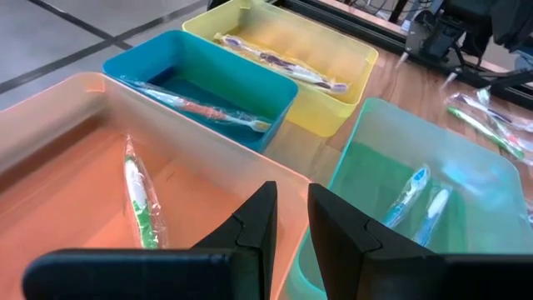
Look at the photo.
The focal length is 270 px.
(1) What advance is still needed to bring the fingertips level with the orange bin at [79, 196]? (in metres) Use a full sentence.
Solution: Depth-wise, along the approach, the orange bin at [79, 196] lies in front of the fingers by 0.126 metres.
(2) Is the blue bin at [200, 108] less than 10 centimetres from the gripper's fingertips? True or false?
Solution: False
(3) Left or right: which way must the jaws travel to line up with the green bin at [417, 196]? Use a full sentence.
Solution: From the hand's current position, the green bin at [417, 196] is to the right.
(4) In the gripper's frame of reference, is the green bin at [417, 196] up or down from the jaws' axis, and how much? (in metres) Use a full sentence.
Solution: In the end effector's frame, the vertical correction needed to align with the green bin at [417, 196] is 0.109 metres down.
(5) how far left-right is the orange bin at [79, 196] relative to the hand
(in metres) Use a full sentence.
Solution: To line the gripper up with the orange bin at [79, 196], it needs to move 0.189 metres to the left.
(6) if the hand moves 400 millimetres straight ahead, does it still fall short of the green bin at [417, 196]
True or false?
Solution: False
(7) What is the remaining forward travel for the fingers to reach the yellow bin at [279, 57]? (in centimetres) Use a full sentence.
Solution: In the gripper's forward direction, the gap from the tips to the yellow bin at [279, 57] measures 39.0 centimetres.
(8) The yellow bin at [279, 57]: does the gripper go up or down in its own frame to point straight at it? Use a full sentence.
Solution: In the gripper's own frame, the vertical direction toward the yellow bin at [279, 57] is up.
